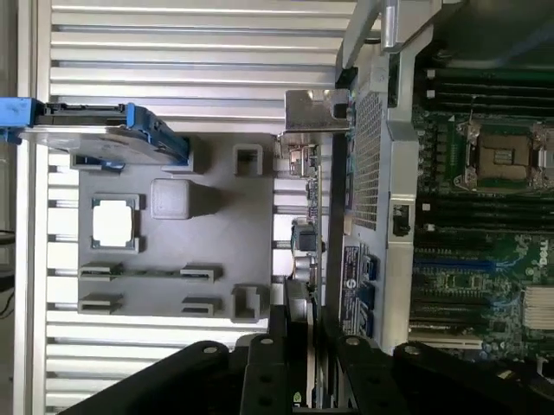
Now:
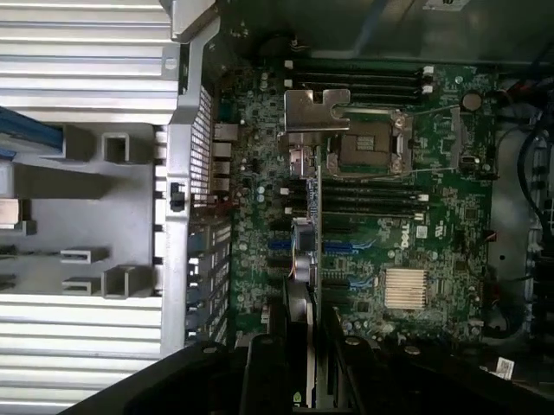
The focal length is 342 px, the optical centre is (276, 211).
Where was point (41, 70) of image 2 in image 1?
[151, 76]
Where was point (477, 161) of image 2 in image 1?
out of view
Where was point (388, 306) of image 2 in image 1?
[526, 326]
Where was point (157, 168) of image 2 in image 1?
[276, 181]
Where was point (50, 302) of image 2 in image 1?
[158, 324]
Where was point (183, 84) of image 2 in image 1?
[390, 97]
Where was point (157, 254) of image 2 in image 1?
[274, 272]
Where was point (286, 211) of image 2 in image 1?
[429, 228]
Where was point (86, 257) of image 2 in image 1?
[207, 276]
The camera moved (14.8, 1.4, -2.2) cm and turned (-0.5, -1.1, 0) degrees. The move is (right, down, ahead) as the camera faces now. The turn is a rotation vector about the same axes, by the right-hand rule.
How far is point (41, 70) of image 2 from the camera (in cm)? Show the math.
Same point in image 1: (151, 76)
Lens distortion: small
Corrected for the turn = (151, 76) rotated by (0.5, 1.1, 0) degrees = (158, 73)
Shift in x = 158 - 41 = 117 px
Pixels from centre = 158 - 276 = -118 px
Depth = (focal length * move right - pixels from centre * move ahead) / shift = (342 * 14.8 - (-118) * (-2.2)) / 117 = (5061.6 - 259.6) / 117 = 4802 / 117 = 41.0 cm
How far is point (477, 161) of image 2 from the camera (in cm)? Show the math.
Same point in image 1: out of view, so can't triangulate
Estimated depth ≈ 35.7 cm
